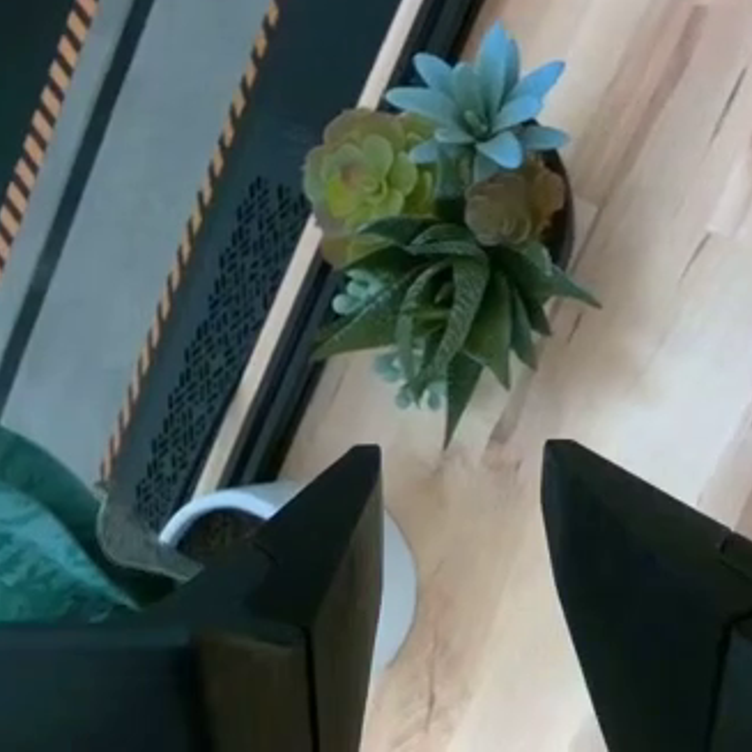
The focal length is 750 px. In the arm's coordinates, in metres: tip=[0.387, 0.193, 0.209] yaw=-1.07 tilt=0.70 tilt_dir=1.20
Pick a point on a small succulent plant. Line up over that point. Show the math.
Small succulent plant: pixel (458, 290)
Going straight down, the gripper lands at: (677, 473)
Offset right in the picture: about -0.047 m
Offset up in the picture: about 0.058 m
Picture right, in the arm's axes = (cos(yaw), sin(yaw)) = (cos(-1.07), sin(-1.07)) = (0.480, -0.877)
Picture up, in the arm's axes = (-sin(yaw), cos(yaw)) = (0.877, 0.480)
Move = offset right * picture right + offset up * picture up = -0.047 * (0.480, -0.877) + 0.058 * (0.877, 0.480) = (0.028, 0.069) m
Target = tip + move = (0.387, 0.193) + (0.028, 0.069) = (0.415, 0.262) m
Distance to move = sqrt(0.028^2 + 0.069^2) = 0.074 m
Lined up before the move (within 0.02 m)? 0.074 >= 0.02, so no
